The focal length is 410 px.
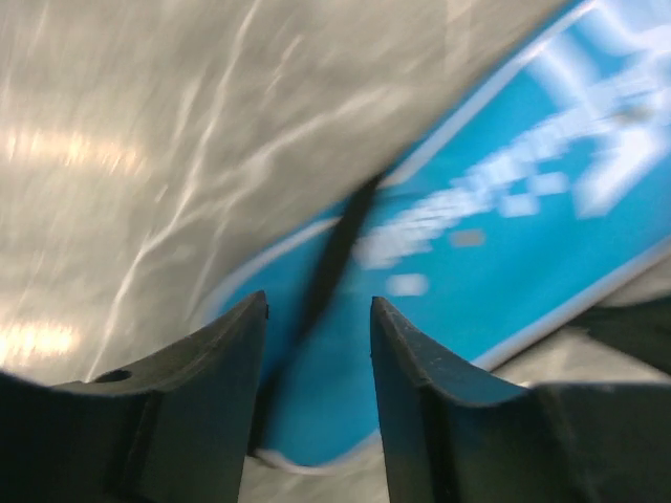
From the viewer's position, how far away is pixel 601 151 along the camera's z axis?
244 millimetres

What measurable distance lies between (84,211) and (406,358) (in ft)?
0.503

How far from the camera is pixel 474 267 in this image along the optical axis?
224mm

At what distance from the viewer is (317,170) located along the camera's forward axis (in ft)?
0.701

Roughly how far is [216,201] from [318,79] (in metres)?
0.082

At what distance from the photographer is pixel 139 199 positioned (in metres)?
0.181

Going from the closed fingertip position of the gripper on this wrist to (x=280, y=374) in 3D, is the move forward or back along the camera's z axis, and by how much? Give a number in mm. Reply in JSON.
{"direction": "forward", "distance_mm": 49}

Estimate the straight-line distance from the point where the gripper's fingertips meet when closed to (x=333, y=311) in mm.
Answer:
60

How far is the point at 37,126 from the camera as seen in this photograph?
0.163 m

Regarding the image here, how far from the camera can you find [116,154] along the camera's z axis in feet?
0.576

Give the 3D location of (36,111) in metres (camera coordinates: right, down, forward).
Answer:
(-0.119, -0.057, 0.163)

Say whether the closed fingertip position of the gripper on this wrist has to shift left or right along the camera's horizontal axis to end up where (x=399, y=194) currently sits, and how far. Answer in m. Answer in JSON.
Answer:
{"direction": "right", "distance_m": 0.041}

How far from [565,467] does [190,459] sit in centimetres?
6.6

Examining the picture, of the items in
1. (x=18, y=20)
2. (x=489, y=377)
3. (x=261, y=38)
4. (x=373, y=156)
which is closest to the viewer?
(x=489, y=377)

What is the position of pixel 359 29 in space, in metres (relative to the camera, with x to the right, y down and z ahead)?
(0.013, -0.119, 0.216)

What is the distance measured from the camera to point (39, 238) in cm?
16.7

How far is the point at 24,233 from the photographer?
6.48 inches

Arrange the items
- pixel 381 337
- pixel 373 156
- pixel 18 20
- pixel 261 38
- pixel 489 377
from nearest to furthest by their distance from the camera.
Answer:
1. pixel 489 377
2. pixel 381 337
3. pixel 18 20
4. pixel 261 38
5. pixel 373 156

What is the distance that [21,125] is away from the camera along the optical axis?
0.528 feet

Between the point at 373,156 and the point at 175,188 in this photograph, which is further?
the point at 373,156

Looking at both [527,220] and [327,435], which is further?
[527,220]

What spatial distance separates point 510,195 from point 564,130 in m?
0.054

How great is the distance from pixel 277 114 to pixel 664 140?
24.6cm

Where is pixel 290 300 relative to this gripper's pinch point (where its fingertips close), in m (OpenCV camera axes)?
(-0.016, 0.005, 0.055)

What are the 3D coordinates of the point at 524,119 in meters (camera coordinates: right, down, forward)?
(0.109, -0.077, 0.232)

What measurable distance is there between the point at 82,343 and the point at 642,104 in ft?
1.111

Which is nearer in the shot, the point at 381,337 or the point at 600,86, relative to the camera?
the point at 381,337
